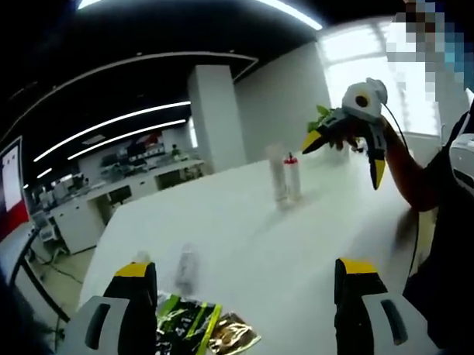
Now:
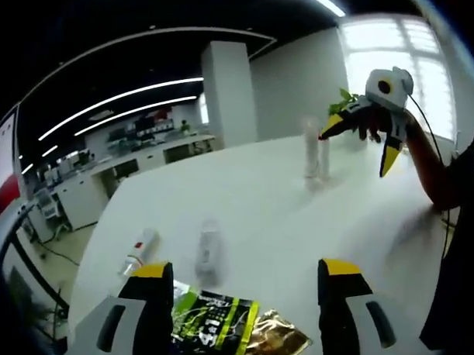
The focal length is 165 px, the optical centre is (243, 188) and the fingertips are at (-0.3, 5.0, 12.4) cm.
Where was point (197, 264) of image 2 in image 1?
[177, 277]
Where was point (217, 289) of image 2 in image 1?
[192, 296]
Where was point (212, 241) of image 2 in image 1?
[189, 259]
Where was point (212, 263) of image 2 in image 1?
[187, 277]
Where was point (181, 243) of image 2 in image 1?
[167, 262]
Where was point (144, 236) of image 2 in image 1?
[138, 257]
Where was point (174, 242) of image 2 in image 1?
[162, 262]
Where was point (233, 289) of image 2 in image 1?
[205, 298]
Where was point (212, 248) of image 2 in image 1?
[188, 265]
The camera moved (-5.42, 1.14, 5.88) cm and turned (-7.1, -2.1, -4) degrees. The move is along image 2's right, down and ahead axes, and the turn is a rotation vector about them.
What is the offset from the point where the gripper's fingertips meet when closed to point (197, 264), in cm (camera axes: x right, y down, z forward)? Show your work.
In image 1: (177, 277)
Lens distortion: too large to triangulate
Depth ~ 20.1 cm
Right of the camera ~ -6.3 cm
Down from the camera ~ 10.4 cm
From the fingertips = (right, down, depth) - fingertips = (-6.3, 10.4, 20.1) - (-0.3, 5.0, 12.4) = (-6.0, 5.4, 7.7) cm
Between the fingers? no
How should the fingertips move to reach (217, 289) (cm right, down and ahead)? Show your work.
In image 1: (192, 296)
Lens distortion: too large to triangulate
Depth ~ 18.6 cm
Right of the camera ~ -3.4 cm
Down from the camera ~ 13.4 cm
From the fingertips = (right, down, depth) - fingertips = (-3.4, 13.4, 18.6) - (-0.3, 5.0, 12.4) = (-3.1, 8.4, 6.2) cm
Between the fingers? no
